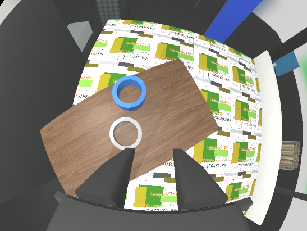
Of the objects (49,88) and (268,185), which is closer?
(268,185)

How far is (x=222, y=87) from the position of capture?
0.453 m

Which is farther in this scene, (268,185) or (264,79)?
(264,79)

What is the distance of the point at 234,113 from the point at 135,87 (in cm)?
40.6

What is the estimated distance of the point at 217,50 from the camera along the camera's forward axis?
0.487 m

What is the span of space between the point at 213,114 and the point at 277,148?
0.357 metres

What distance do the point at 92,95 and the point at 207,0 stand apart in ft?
7.781

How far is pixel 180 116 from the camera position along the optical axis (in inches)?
16.12

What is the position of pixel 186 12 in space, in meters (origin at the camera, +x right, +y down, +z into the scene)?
(0.547, -1.868, 1.627)

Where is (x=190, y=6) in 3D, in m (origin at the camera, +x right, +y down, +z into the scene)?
(0.671, -2.175, 1.691)

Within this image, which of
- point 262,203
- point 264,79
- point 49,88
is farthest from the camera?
point 49,88

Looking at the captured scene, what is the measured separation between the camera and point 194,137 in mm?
403

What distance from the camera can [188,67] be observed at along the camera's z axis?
448 mm

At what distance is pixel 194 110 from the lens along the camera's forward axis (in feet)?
1.376

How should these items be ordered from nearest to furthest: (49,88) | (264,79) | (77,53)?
1. (264,79)
2. (49,88)
3. (77,53)

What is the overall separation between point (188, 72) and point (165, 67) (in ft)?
0.304

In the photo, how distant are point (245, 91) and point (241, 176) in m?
0.394

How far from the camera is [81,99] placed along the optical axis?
38.6 cm

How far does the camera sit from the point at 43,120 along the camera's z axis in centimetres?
49.2

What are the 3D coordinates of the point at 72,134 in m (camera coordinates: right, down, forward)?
(-0.280, 0.062, 0.362)

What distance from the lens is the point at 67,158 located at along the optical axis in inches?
13.61

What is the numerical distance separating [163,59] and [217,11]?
225.0 centimetres
